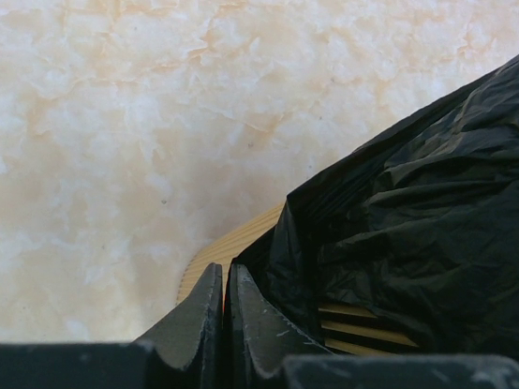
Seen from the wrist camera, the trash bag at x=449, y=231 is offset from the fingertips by 57 mm right.
